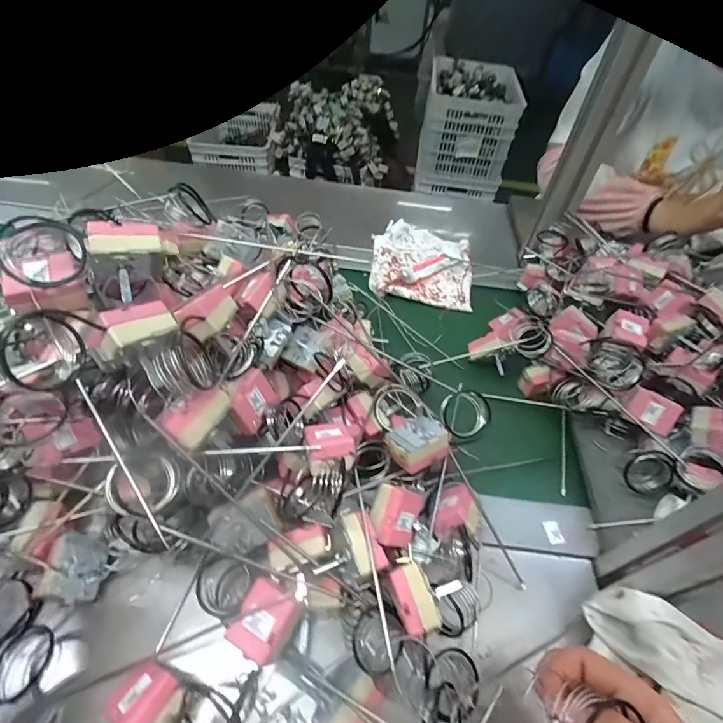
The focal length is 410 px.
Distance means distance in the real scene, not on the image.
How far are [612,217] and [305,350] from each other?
63.0 centimetres

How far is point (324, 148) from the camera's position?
5.277 feet

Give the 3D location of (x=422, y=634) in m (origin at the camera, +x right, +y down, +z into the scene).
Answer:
(0.042, 0.188, 0.284)

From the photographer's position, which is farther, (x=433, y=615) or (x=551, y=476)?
(x=551, y=476)

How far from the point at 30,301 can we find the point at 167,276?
91 mm

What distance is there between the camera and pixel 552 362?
47.6 cm

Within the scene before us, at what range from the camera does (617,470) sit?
0.420 m

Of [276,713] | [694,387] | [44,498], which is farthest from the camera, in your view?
[694,387]

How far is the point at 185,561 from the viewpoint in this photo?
350mm

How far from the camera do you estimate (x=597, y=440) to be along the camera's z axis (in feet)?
1.451

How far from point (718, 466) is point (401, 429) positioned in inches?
11.57

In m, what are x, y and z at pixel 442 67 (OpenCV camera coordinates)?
(0.325, -1.177, 1.659)

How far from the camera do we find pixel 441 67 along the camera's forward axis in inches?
65.30

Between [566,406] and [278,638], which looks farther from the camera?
[566,406]

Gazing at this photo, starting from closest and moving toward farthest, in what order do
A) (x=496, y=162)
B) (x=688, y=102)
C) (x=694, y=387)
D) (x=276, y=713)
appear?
(x=276, y=713) → (x=694, y=387) → (x=688, y=102) → (x=496, y=162)

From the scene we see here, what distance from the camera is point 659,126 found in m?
0.676

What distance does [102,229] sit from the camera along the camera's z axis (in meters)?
0.271

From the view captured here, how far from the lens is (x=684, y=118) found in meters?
0.677

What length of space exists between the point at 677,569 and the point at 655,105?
730 millimetres

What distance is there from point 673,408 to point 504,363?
0.173 metres

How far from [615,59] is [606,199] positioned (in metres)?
0.303

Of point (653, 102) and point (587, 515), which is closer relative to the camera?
point (587, 515)

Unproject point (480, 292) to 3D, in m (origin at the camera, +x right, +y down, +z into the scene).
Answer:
(0.172, -0.100, 0.598)
